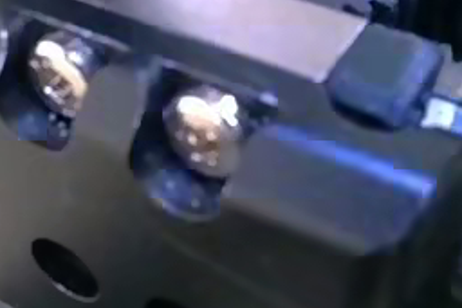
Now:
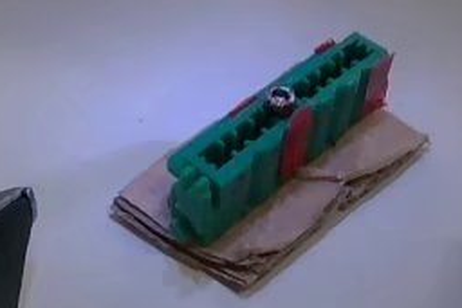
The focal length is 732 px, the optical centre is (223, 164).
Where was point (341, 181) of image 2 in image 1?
out of view
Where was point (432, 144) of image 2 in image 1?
out of view
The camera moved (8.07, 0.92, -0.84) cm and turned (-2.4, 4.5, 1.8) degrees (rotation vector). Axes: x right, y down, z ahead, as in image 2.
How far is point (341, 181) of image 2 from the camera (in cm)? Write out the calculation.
Match in image 1: out of view, so can't triangulate
Depth by eye ≈ 12.5 cm
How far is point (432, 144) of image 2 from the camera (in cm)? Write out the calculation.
Match in image 1: out of view, so can't triangulate
Depth by eye ≈ 13.2 cm
